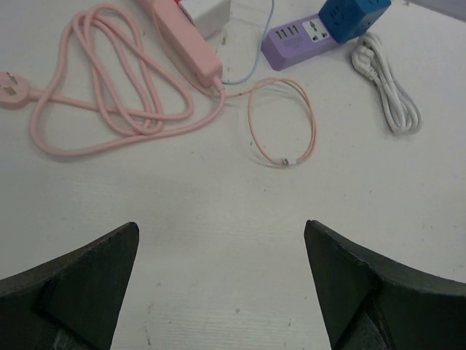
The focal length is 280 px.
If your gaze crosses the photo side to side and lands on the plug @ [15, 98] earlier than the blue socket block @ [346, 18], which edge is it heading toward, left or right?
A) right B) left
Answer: A)
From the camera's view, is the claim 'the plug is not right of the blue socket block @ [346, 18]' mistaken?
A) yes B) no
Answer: B)
